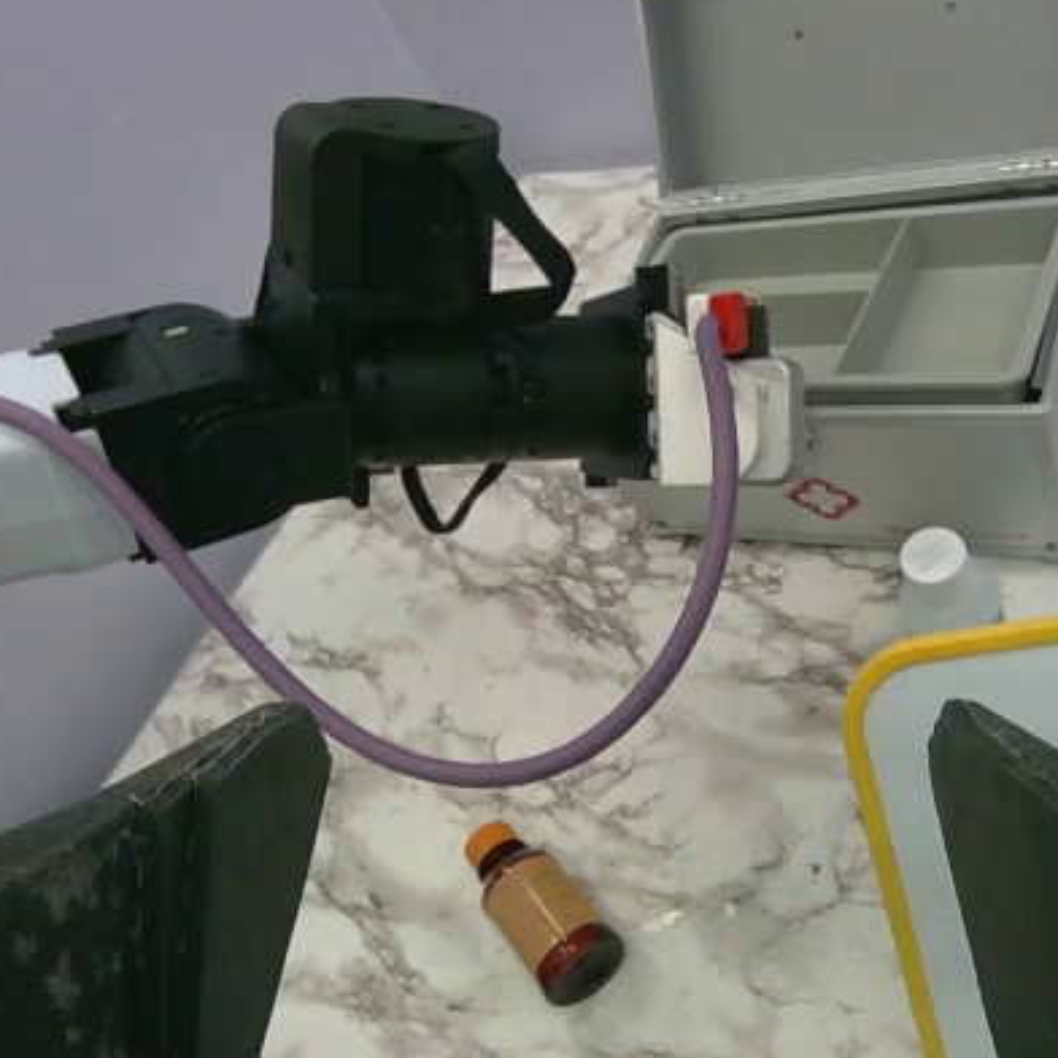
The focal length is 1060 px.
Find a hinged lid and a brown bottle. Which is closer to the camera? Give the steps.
Hinged lid: pixel (805, 58), depth ≈ 59.7 cm
Brown bottle: pixel (535, 908), depth ≈ 51.0 cm
Compare the depths: 51.0 < 59.7
Answer: brown bottle
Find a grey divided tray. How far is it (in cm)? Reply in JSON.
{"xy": [902, 309], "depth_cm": 55.6}
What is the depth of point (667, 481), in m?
0.356
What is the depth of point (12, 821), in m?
0.748
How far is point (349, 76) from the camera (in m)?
0.859
